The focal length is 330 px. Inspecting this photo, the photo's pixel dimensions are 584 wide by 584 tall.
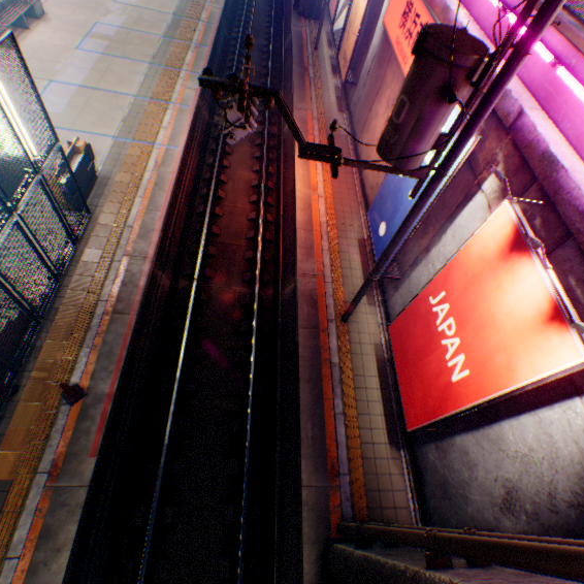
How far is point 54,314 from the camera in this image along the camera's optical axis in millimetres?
8579

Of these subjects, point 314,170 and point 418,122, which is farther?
point 314,170

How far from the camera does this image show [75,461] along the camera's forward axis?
697 centimetres

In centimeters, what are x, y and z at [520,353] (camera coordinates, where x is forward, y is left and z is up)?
(457, -318, -86)

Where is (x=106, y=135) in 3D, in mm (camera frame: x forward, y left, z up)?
(12633, 7033, 5928)

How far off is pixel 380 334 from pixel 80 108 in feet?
47.1

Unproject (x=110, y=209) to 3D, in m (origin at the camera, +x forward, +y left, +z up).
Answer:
(10.77, 5.87, 2.65)

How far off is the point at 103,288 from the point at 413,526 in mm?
9105

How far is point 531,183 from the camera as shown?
5423mm

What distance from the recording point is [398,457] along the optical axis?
821 centimetres

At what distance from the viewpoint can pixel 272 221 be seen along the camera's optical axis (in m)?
13.5

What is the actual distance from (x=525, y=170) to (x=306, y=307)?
6268mm

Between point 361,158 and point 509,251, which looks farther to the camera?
point 361,158

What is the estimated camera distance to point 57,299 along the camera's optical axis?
8.80 metres

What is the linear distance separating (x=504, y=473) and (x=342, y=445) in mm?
3605

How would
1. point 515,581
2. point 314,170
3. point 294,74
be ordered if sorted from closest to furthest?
point 515,581 < point 314,170 < point 294,74

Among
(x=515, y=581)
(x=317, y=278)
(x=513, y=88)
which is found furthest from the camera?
(x=317, y=278)

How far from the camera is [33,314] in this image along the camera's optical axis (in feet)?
26.0

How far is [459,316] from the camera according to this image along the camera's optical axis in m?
5.90

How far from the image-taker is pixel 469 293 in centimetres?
569

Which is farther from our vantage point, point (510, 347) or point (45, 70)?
point (45, 70)

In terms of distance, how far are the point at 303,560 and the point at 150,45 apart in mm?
21960

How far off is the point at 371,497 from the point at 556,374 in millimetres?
5366
